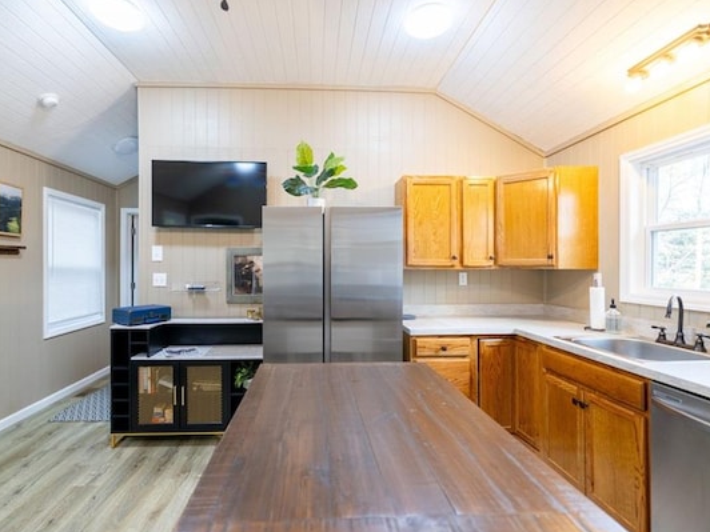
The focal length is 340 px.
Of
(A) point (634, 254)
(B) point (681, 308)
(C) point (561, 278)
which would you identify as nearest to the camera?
(B) point (681, 308)

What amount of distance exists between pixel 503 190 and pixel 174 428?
3303 millimetres

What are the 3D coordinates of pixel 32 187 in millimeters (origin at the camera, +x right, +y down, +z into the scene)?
(-3110, -760, 3070)

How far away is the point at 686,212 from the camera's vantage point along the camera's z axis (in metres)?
2.34

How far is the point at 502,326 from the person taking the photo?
277 cm

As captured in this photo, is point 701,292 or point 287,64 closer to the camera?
point 701,292

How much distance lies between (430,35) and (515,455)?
256 cm

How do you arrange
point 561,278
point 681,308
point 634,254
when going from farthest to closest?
1. point 561,278
2. point 634,254
3. point 681,308

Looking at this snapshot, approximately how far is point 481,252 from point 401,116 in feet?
4.86

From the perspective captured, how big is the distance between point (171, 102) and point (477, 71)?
8.73 ft

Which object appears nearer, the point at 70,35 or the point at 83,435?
the point at 70,35

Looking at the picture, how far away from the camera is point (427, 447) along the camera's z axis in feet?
2.90

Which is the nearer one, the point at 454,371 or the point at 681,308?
the point at 681,308

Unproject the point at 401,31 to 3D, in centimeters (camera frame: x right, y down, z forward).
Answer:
(32, -168, 250)

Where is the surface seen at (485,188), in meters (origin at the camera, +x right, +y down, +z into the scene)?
(1.09, -0.66, 3.02)

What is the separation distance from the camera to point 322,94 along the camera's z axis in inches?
126

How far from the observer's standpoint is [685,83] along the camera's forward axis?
2176mm

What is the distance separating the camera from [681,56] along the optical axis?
2.07 metres

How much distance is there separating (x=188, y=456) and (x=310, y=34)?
3.25 m

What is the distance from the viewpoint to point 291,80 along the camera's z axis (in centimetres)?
308

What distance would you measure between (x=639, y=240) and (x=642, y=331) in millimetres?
637

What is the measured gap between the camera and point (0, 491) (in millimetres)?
1974

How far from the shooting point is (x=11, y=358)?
2796mm
